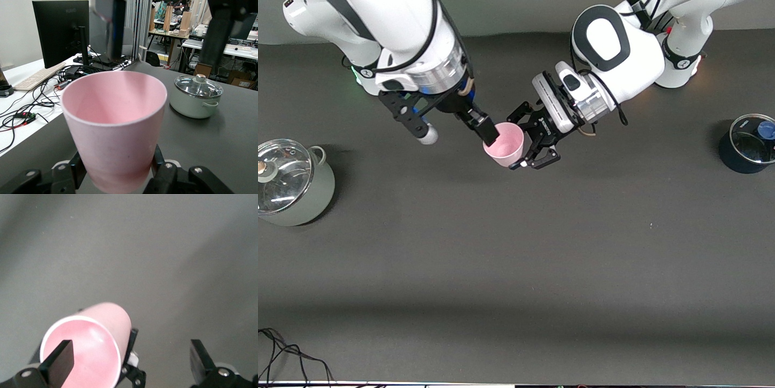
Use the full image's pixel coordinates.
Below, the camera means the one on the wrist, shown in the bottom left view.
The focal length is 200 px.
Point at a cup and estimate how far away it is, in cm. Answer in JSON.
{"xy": [85, 355], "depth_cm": 23.0}
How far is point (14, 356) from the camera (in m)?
0.71
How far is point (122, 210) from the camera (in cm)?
55.4
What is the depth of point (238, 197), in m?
0.52
